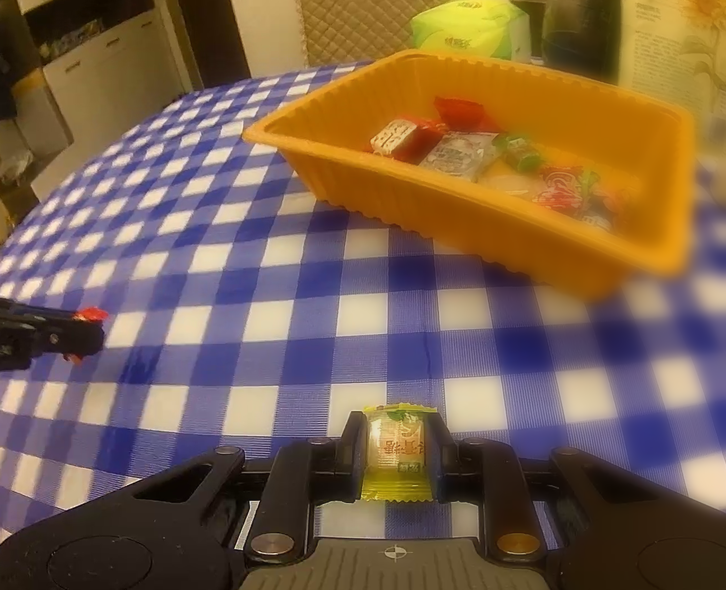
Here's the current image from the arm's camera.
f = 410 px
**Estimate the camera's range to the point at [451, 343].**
20.6 centimeters

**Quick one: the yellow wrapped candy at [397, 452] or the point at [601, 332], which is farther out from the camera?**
the point at [601, 332]

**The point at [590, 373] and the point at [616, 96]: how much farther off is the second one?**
7.7 centimeters

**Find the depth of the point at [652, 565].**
4.1 centimeters

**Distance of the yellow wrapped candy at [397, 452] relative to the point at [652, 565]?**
8.6 centimeters

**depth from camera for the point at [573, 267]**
18.8 centimeters

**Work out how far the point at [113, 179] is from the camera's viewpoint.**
42.7 centimeters

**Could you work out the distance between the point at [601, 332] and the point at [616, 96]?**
20.1 centimeters

